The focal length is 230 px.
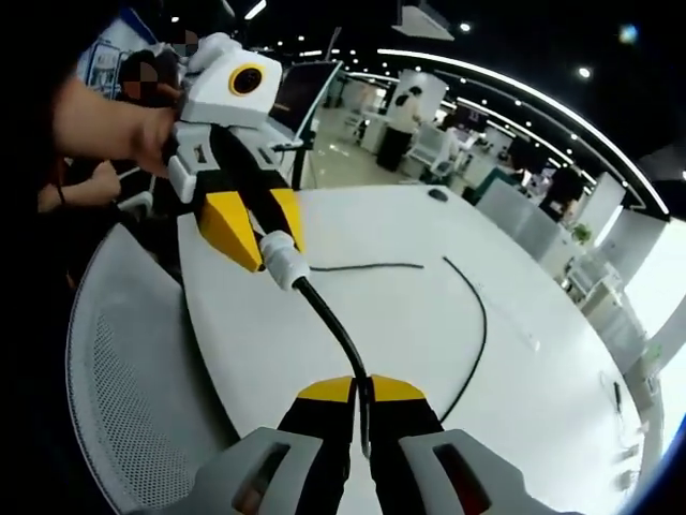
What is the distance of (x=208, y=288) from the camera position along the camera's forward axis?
0.321 meters

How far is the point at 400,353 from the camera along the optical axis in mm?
336

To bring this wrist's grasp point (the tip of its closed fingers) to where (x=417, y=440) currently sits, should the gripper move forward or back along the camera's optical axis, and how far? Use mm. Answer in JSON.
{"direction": "back", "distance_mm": 76}

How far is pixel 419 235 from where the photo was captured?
2.039ft

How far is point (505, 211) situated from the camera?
0.930 m

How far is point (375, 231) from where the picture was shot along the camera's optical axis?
0.572 meters

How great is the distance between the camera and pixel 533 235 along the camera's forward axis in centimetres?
84.2

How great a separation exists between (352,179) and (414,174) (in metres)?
1.101

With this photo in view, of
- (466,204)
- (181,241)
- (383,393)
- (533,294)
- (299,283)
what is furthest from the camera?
(466,204)

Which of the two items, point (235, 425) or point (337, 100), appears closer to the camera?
point (235, 425)

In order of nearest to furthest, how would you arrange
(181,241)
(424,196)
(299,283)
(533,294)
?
(299,283) → (181,241) → (533,294) → (424,196)

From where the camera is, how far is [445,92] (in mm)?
4125

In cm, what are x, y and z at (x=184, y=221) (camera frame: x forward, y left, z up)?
(41.0, 38.6, 10.5)

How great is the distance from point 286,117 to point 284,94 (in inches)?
5.13

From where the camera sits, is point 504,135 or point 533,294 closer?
point 533,294

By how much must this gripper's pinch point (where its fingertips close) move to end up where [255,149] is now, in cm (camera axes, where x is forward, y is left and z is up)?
(2.1, 7.8, 15.2)

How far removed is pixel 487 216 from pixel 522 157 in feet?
8.210

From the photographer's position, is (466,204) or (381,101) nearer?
(466,204)

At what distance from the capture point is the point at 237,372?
0.246m

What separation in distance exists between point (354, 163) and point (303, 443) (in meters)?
3.648

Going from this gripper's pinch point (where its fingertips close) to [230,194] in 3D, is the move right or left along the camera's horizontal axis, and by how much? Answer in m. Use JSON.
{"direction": "left", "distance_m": 0.071}

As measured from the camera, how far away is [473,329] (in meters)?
0.412

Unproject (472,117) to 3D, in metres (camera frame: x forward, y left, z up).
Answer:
(2.504, -1.782, 2.234)

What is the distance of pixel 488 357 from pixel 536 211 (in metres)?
0.906

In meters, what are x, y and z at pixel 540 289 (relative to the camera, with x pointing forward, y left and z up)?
(0.650, -0.722, -0.085)

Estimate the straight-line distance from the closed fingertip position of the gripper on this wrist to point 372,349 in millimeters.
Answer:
216

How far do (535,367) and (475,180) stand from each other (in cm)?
530.7
